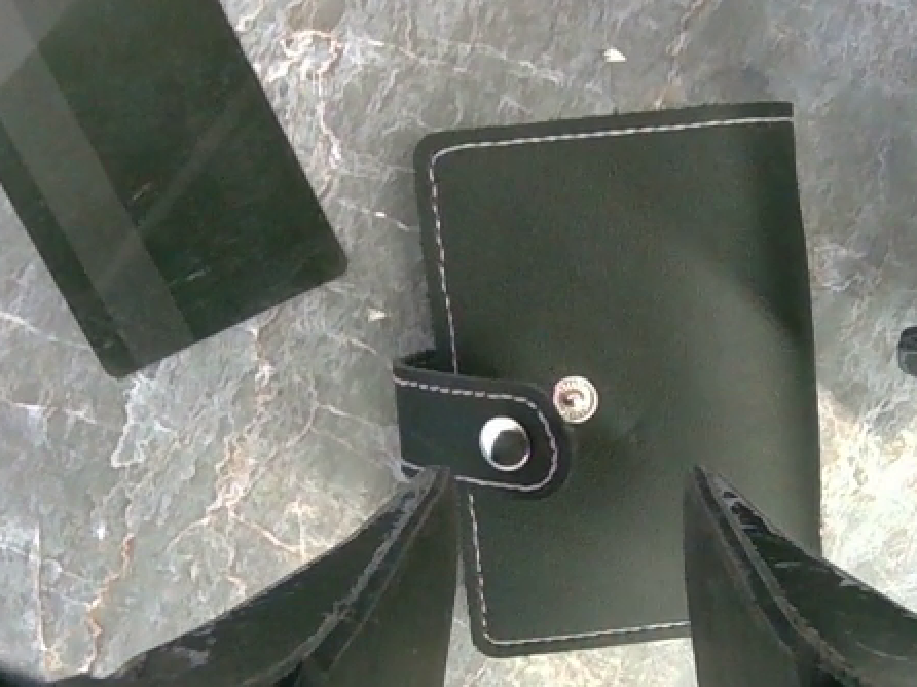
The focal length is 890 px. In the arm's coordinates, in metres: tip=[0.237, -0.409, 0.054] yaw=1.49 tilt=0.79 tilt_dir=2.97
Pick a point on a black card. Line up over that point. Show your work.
Black card: pixel (66, 15)
Where the gripper would land: (562, 474)
Offset right in the picture ≈ -0.092 m
Offset up in the picture ≈ 0.086 m
Picture right, in the arm's axes = (cos(yaw), sin(yaw)) = (cos(1.49), sin(1.49)) = (0.081, 0.997)
Picture up, in the arm's axes = (-sin(yaw), cos(yaw)) = (-0.997, 0.081)
Move = offset right × picture right + offset up × picture up = -0.092 × (0.081, 0.997) + 0.086 × (-0.997, 0.081) = (-0.093, -0.085) m
Goal = tip + move = (0.237, -0.409) + (-0.093, -0.085) = (0.144, -0.494) m
Distance to move = √((-0.093)² + (-0.085)²) = 0.126 m
Lined up already (within 0.02 m)? 0.126 ≥ 0.02, so no
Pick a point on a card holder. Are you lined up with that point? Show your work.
Card holder: pixel (617, 373)
Where the gripper would land: (562, 474)
Offset right in the picture ≈ 0.012 m
Offset up in the picture ≈ 0.016 m
Picture right, in the arm's axes = (cos(yaw), sin(yaw)) = (cos(1.49), sin(1.49)) = (0.081, 0.997)
Picture up, in the arm's axes = (-sin(yaw), cos(yaw)) = (-0.997, 0.081)
Move = offset right × picture right + offset up × picture up = 0.012 × (0.081, 0.997) + 0.016 × (-0.997, 0.081) = (-0.015, 0.013) m
Goal = tip + move = (0.237, -0.409) + (-0.015, 0.013) = (0.222, -0.396) m
Distance to move = √((-0.015)² + 0.013²) = 0.01985 m
Lined up (within 0.02 m)? 0.01985 < 0.02, so yes
